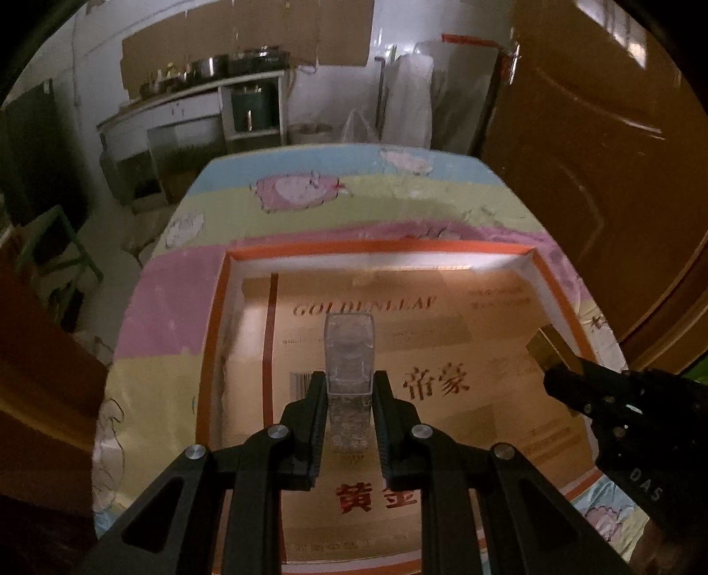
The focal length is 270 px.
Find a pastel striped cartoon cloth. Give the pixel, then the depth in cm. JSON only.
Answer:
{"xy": [309, 189], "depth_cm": 32.3}

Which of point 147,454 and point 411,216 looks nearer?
point 147,454

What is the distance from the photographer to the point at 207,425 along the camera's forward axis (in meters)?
0.13

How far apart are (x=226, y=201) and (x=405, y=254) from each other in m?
0.24

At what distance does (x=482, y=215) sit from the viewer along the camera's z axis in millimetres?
320

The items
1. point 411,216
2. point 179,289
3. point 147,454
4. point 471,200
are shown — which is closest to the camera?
point 147,454

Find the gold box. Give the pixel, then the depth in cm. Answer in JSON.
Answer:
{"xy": [551, 347], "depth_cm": 13.3}

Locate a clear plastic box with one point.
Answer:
[349, 349]

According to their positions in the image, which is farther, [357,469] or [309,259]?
[309,259]

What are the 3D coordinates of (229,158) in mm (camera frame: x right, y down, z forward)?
(-221, -276, 404)

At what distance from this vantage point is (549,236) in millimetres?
317

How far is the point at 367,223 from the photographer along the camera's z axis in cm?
28.1

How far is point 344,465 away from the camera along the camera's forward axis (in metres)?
0.14

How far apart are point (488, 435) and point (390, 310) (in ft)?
0.40

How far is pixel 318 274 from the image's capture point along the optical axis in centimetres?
23.0

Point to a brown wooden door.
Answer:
[597, 146]

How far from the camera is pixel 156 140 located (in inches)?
42.96

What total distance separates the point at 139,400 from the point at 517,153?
104.0 centimetres

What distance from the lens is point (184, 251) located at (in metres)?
0.25

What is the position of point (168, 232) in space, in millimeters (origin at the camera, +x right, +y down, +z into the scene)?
(-221, -93, 267)

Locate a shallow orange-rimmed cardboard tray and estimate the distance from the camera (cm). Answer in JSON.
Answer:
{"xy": [217, 309], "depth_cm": 17.6}

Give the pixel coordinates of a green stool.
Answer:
[72,236]

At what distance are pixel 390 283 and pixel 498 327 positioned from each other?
0.331 ft
